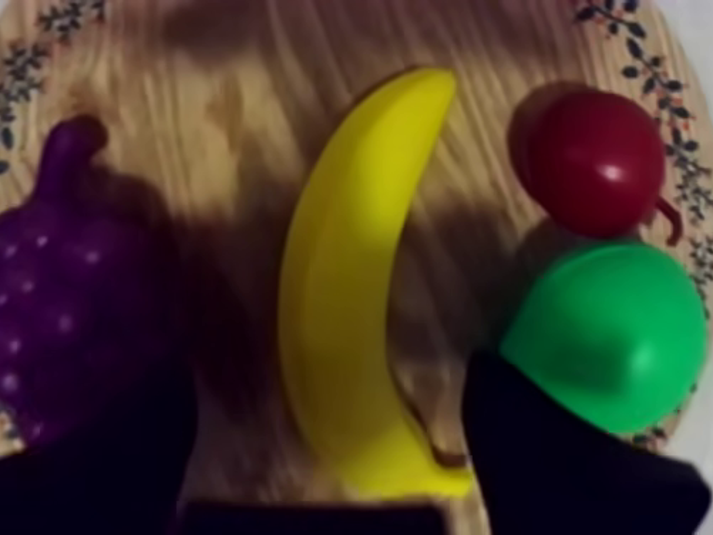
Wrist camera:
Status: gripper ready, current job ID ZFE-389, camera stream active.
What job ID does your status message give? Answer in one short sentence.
The current job ID is ZFE-389.
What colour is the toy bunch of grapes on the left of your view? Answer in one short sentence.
The toy bunch of grapes is purple.
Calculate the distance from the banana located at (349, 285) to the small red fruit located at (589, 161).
3.0 inches
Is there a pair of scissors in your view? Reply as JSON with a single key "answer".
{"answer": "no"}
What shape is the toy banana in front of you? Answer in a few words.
Long and curved, like a crescent
